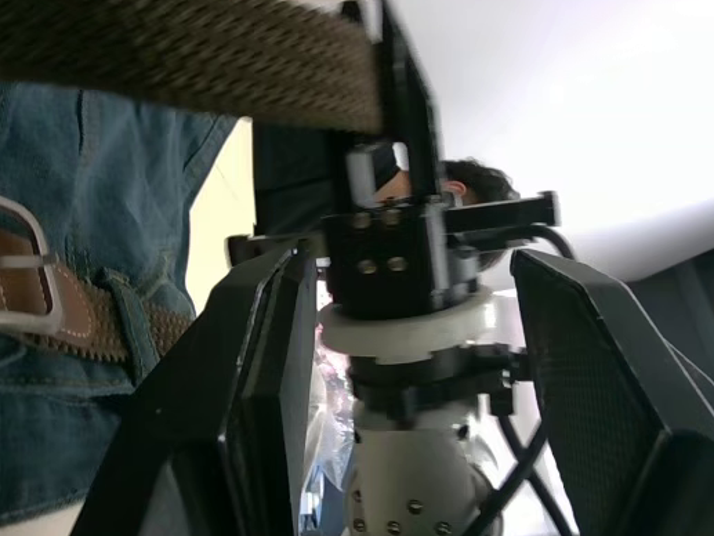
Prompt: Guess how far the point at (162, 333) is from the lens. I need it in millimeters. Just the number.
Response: 258

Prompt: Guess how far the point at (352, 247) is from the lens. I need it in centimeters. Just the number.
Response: 15.6

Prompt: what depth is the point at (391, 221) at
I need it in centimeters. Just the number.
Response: 15.3

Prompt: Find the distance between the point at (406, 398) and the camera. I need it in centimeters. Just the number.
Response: 17.6

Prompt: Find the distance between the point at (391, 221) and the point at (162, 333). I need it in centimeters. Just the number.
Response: 15.3

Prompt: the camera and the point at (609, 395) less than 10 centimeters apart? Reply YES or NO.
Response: YES.

